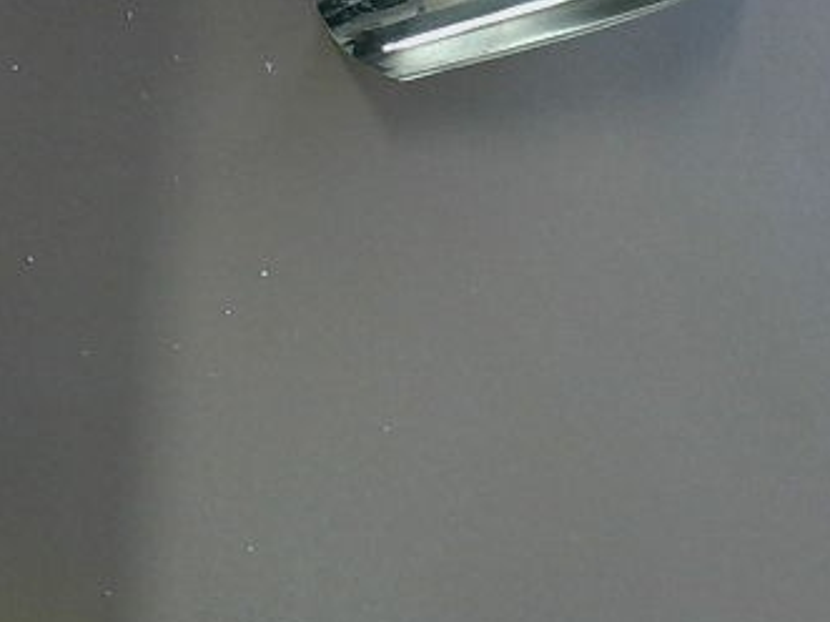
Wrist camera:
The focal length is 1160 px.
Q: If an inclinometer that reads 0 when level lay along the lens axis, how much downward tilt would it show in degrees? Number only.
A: 82
